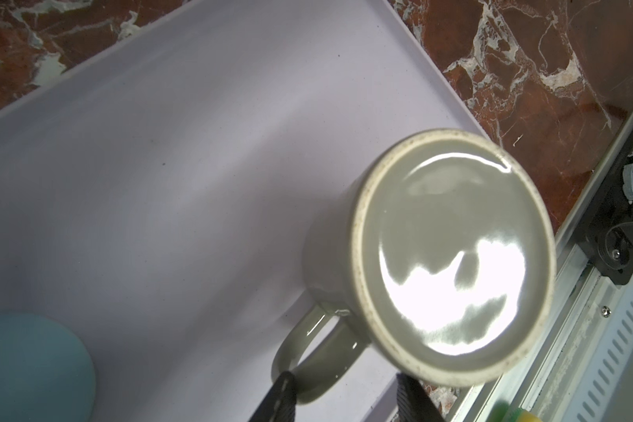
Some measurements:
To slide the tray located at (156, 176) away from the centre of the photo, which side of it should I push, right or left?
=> right
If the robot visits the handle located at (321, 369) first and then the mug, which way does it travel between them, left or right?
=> right
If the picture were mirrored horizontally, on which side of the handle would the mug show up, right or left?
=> left
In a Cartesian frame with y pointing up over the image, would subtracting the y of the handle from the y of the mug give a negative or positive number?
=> positive
